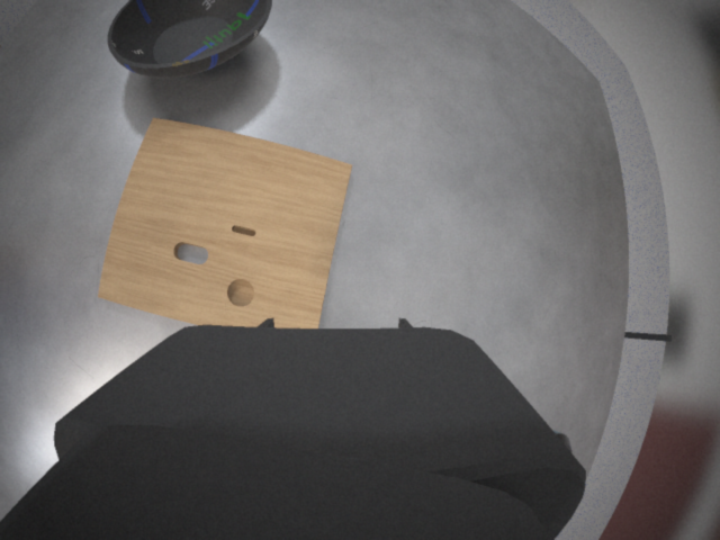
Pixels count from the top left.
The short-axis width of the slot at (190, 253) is 11 mm.
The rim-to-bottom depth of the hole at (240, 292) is 6 mm.
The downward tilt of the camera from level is 70 deg.
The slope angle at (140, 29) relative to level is 47 deg.
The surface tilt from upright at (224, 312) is 90 deg.
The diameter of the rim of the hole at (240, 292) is 17 mm.
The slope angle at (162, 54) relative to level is 0 deg.
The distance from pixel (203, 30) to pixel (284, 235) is 198 mm.
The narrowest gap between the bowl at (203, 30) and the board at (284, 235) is 29 mm.
